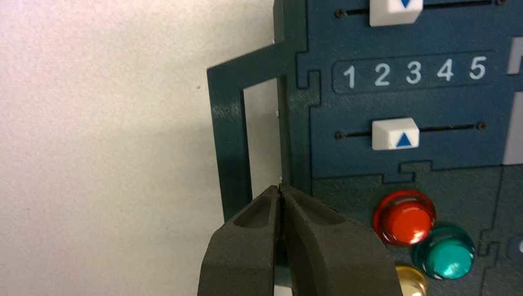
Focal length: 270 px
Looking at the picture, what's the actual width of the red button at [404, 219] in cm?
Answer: 3.1 centimeters
